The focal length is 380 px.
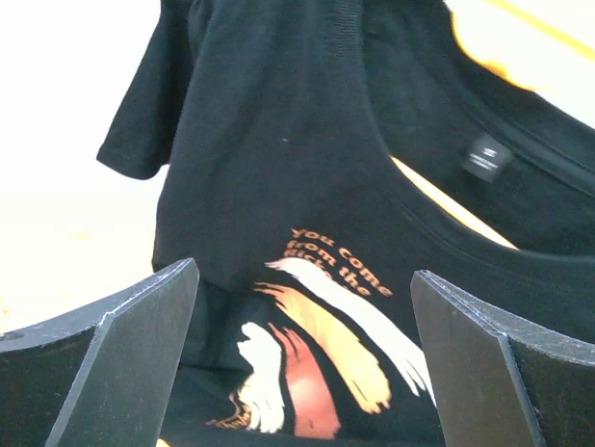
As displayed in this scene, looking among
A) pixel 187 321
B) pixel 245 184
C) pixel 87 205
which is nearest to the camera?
pixel 187 321

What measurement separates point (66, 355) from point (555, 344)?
3.81 inches

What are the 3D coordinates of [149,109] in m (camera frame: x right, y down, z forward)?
(-0.115, -0.089, 0.294)

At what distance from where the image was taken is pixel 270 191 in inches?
10.54

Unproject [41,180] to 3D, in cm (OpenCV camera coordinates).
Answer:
(-40.4, -6.8, 59.6)

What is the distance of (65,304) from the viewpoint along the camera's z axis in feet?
1.777

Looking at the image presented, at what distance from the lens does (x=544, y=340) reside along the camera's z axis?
3.07 inches

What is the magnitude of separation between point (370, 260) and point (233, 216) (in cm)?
10.7

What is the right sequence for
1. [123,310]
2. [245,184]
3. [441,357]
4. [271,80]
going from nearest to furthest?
[123,310] → [441,357] → [271,80] → [245,184]

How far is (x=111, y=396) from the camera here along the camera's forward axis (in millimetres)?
86

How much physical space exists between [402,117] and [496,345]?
17.5 cm

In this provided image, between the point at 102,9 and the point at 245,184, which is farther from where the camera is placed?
the point at 102,9

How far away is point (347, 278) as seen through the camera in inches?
10.76

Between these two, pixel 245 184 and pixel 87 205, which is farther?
pixel 87 205

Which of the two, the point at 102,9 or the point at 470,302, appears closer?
the point at 470,302

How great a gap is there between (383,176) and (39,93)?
1.680 feet

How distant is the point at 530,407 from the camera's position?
0.226 ft

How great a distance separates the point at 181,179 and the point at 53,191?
0.460m

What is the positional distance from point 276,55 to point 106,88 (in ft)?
1.323

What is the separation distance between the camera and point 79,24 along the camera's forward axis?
46.9cm

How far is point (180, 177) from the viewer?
0.277 meters

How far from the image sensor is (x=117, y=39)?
1.609 feet

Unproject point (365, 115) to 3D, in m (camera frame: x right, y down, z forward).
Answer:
(0.039, -0.063, 0.217)
